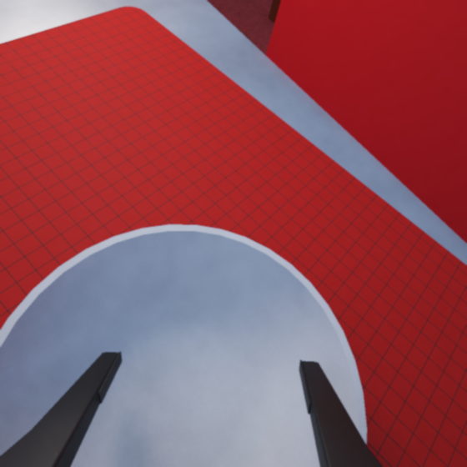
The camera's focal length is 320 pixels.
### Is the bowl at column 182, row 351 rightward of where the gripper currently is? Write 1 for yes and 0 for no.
0

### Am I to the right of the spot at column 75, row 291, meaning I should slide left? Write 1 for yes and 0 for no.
1

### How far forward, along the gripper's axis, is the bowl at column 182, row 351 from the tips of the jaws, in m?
0.019m or so.

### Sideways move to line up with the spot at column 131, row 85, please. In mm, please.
For the spot at column 131, row 85: 68mm left.

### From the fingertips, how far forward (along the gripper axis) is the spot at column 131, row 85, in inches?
Roughly 5.9in ahead of the tips.

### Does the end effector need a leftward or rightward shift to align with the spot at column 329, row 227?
Right!

